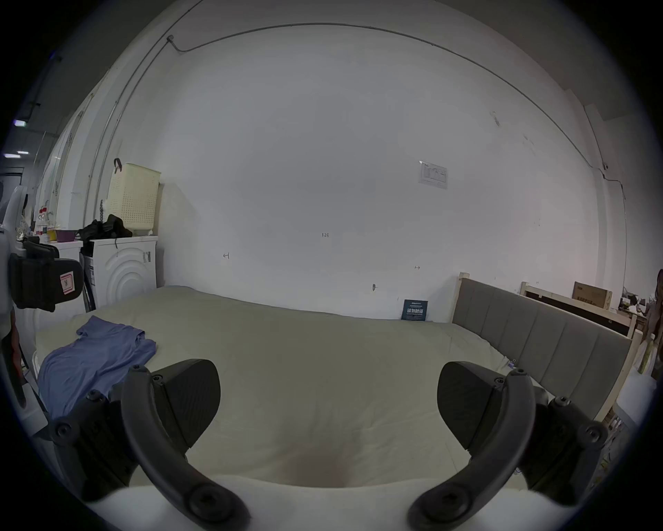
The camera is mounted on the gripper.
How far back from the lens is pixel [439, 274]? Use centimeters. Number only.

121.0

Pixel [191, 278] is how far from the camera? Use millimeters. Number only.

1211

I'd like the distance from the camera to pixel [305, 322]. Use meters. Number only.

1.000

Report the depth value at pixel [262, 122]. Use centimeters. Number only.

108.5

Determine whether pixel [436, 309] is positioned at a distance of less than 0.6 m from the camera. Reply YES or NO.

NO

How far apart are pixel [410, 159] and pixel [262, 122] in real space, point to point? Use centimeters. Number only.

105.8

